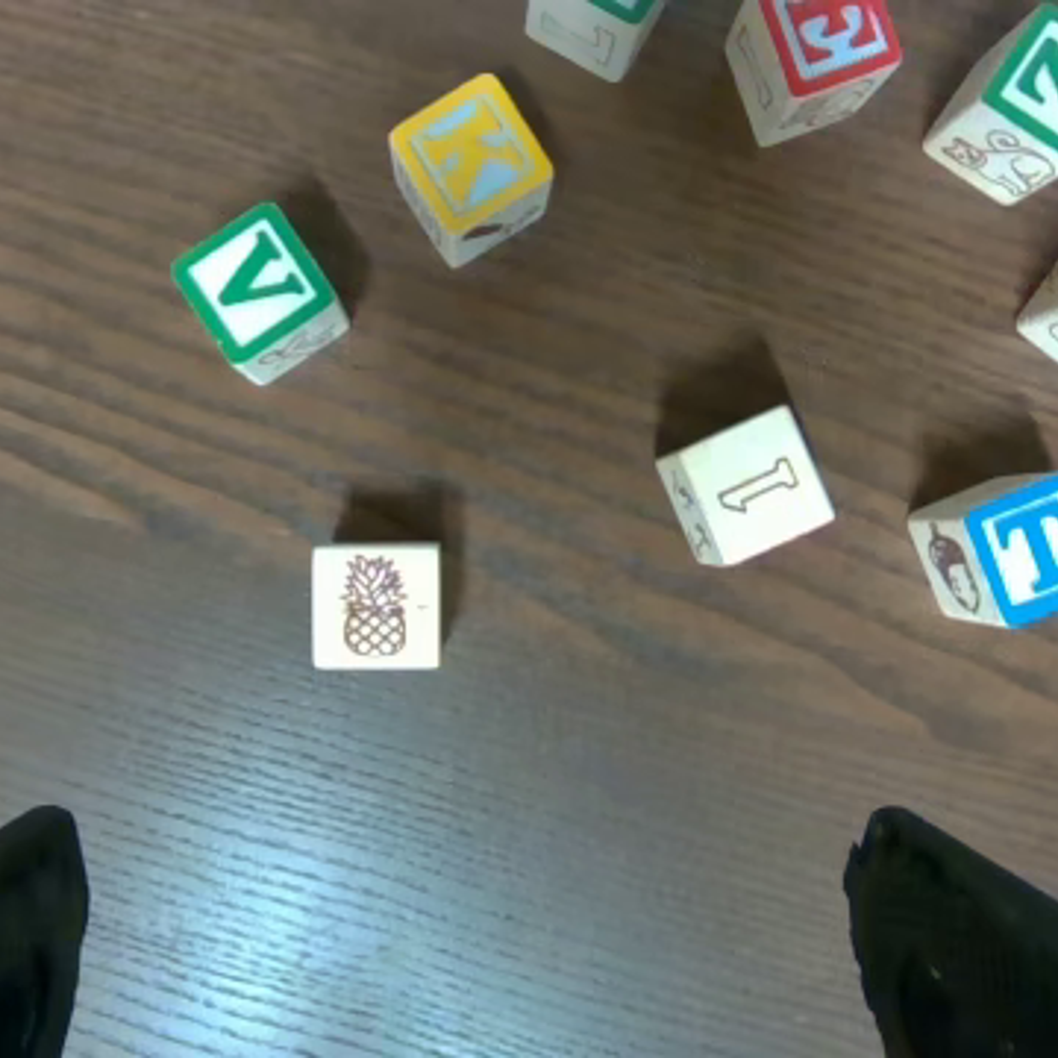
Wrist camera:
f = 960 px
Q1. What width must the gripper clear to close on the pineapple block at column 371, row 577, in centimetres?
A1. 3.0 centimetres or so.

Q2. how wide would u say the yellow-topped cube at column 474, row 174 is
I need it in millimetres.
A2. My estimate is 33 millimetres.

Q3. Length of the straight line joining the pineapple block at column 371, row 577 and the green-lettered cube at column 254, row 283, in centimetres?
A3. About 7.6 centimetres, straight-line.

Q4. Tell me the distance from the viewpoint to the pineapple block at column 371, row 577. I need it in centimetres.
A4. Depth: 22.8 centimetres.

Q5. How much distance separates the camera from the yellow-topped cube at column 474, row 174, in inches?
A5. Looks like 9.0 inches.

